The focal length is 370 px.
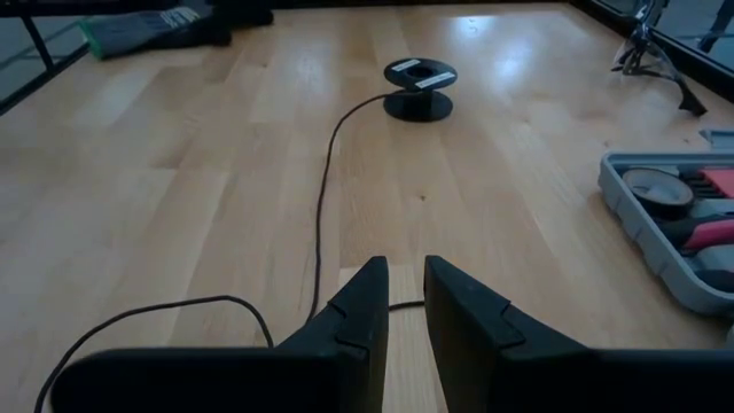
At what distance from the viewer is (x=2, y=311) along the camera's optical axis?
0.200 metres

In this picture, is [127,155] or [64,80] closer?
[127,155]

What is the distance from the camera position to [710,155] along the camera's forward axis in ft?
0.848

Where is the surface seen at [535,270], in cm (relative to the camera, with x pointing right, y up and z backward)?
(9.6, -3.6, -21.8)

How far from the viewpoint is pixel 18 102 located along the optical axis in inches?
14.89

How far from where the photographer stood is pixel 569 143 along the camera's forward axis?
315mm

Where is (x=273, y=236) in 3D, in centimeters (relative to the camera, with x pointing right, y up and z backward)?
(-6.2, -1.8, -23.9)

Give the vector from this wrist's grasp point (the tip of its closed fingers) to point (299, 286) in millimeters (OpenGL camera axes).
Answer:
(-51, -25, -102)

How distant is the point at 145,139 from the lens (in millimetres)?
326

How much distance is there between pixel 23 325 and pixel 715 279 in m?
0.359

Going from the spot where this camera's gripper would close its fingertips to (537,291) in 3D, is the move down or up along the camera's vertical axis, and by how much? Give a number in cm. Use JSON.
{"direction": "down", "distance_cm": 2.8}

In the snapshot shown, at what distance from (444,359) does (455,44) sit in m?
0.484

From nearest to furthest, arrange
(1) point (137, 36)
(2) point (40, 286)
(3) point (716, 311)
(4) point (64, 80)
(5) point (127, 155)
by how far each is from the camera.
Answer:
(3) point (716, 311) < (2) point (40, 286) < (5) point (127, 155) < (4) point (64, 80) < (1) point (137, 36)

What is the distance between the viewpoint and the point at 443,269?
0.312 feet

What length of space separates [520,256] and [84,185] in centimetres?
31.4

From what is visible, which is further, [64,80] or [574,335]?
[64,80]

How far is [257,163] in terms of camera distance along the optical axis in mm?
298

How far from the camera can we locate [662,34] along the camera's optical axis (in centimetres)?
45.2

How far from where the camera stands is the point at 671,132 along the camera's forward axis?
328 millimetres

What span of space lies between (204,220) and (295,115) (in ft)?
0.488

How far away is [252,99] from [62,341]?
26.6 cm

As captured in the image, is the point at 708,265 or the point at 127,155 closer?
the point at 708,265

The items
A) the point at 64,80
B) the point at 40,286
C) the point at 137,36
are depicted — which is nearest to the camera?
the point at 40,286

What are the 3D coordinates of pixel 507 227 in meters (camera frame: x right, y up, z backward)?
(0.089, -0.012, -0.244)

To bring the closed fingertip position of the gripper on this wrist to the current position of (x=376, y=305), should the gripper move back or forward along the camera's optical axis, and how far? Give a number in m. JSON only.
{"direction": "back", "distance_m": 0.035}

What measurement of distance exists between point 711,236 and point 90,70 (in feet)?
1.960

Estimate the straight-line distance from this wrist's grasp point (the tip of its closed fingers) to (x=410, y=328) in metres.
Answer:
0.094
